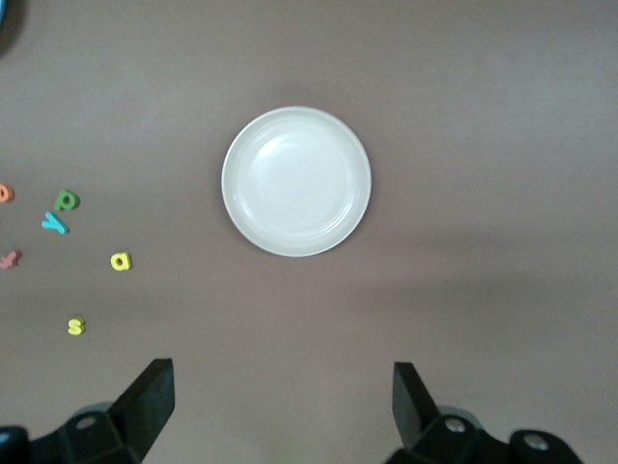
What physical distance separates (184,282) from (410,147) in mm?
379

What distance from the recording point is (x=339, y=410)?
1.954ft

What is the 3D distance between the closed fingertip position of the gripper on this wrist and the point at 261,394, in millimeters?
476

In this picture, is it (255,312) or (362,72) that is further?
(255,312)

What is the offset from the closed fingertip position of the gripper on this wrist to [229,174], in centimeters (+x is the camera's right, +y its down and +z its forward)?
(-10.0, -13.9, 34.0)

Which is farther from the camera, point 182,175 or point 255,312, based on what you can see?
point 255,312

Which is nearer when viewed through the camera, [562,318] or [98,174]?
[98,174]

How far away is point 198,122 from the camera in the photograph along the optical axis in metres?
0.508

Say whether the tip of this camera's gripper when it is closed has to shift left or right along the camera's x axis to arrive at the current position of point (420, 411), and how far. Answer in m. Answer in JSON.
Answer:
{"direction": "right", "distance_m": 0.044}

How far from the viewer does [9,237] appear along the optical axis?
541 millimetres

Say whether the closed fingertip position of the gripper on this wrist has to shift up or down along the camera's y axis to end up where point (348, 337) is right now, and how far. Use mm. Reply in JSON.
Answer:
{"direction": "down", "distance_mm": 99}

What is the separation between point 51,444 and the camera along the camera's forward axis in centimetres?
10.2

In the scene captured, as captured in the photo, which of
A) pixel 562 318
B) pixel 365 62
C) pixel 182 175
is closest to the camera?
pixel 365 62

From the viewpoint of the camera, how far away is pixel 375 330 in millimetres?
567

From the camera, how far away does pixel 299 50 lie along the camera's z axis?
1.604 ft

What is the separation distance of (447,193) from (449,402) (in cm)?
33.2

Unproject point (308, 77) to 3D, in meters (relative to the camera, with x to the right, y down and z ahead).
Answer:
(-0.004, -0.207, 0.496)

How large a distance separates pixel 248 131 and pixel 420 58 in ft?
0.808

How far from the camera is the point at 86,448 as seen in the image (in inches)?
3.77

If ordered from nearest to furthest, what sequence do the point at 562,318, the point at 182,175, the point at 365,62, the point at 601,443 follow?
the point at 365,62 → the point at 182,175 → the point at 562,318 → the point at 601,443

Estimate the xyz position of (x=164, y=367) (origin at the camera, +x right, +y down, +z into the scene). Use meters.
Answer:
(-0.055, 0.051, 0.140)

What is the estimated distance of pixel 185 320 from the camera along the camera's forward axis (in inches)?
22.33

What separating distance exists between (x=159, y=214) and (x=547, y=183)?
0.550 m

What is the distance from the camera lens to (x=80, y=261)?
0.549 m

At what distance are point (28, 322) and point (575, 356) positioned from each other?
0.847 metres

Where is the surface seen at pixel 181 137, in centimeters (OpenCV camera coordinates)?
(-17.9, -13.2, 51.3)

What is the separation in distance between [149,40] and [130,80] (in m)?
0.058
